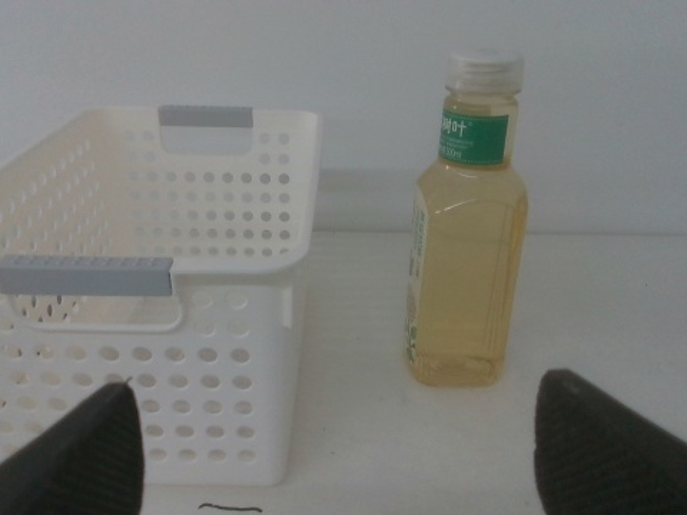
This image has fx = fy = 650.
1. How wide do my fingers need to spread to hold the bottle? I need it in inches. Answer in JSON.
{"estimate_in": 2.4}
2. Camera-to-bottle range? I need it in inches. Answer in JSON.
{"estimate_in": 13.6}
